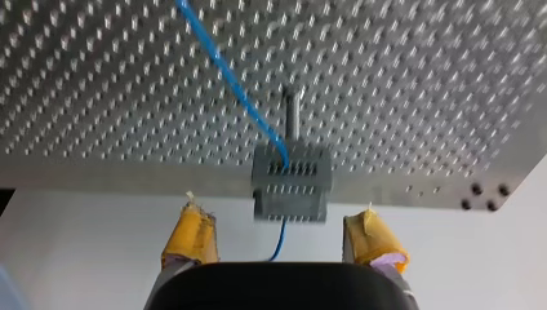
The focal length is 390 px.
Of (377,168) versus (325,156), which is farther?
(377,168)

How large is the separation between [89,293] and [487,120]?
823 millimetres

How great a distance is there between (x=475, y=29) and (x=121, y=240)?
0.839 m

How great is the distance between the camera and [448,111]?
0.346 metres

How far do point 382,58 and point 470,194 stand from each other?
223 millimetres

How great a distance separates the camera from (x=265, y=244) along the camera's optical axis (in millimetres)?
929

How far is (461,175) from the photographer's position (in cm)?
41.5

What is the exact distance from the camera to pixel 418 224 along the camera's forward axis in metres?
0.965

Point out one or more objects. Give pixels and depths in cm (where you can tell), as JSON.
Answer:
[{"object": "blue cable", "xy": [234, 84]}, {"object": "grey slotted connector", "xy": [293, 181], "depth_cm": 21.7}, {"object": "thin post", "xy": [293, 113], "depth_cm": 32.6}]

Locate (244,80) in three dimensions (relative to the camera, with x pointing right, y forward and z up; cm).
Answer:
(-2.6, 32.9, 7.2)

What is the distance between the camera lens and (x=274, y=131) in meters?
0.373

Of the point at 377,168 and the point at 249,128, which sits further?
the point at 377,168

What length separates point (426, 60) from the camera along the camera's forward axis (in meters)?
0.310

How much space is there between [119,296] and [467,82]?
2.578 feet

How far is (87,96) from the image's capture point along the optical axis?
1.140ft

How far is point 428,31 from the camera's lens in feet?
0.945

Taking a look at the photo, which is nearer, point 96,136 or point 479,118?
point 479,118

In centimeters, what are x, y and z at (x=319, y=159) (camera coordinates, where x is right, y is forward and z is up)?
(2.5, 22.3, 0.4)
